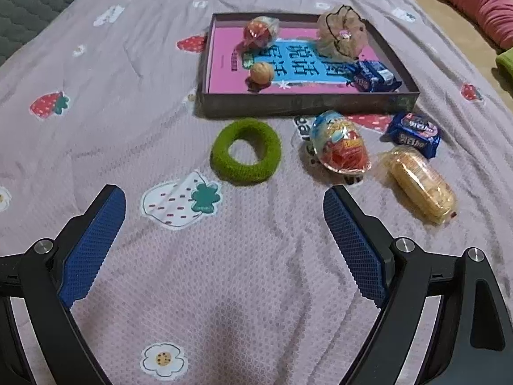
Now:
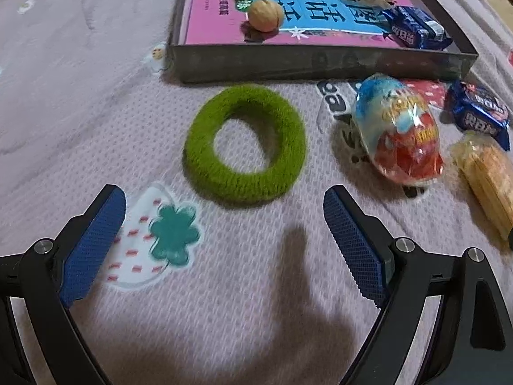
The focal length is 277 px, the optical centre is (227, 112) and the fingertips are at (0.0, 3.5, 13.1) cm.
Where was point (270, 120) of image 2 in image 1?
[261, 138]
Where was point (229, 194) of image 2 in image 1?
[237, 175]
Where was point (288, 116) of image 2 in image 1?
[271, 135]
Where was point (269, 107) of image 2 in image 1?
[260, 131]
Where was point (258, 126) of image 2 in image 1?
[254, 142]
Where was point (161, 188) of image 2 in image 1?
[198, 174]
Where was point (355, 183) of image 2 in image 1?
[312, 175]
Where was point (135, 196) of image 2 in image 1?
[182, 178]
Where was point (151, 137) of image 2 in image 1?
[190, 147]
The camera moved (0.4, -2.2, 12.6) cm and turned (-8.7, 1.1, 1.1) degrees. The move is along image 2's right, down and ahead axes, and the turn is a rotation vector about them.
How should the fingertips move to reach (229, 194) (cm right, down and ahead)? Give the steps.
In image 1: (237, 175)
Lens distortion: small
With the camera's turn undone = (237, 175) rotated by (8.7, -1.1, -1.1) degrees = (232, 132)
Disparity in y = 132 − 194 = -62 px
Pixels from centre = 132 − 112 = 20 px
Depth = (focal length × move down − pixels from centre × move ahead) / disparity = (277 × (-2.2) − 20 × 12.6) / (-62) = (-609.4 − 252) / (-62) = -861.4 / (-62) = 13.9 cm
Right of the camera = (x − centre x) × depth / focal length = (229 − 227) × 13.9 / 277 = 0.1 cm
Down from the camera = (y − centre y) × depth / focal length = (194 − 112) × 13.9 / 277 = 4.1 cm
From the fingertips = (right, down, depth) − fingertips = (0.1, 4.1, 13.9) − (0.0, 3.5, 13.1) = (0.1, 0.6, 0.8) cm
Between the fingers? maybe
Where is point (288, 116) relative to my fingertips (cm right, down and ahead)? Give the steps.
In image 1: (271, 135)
Lens distortion: too large to triangulate
Depth by eye ≈ 16.6 cm
Right of the camera = (x − centre x) × depth / focal length = (288 − 227) × 16.6 / 277 = 3.7 cm
Down from the camera = (y − centre y) × depth / focal length = (116 − 112) × 16.6 / 277 = 0.2 cm
From the fingertips = (right, down, depth) − fingertips = (3.7, 0.2, 16.6) − (0.0, 3.5, 13.1) = (3.7, -3.3, 3.5) cm
Between the fingers? no
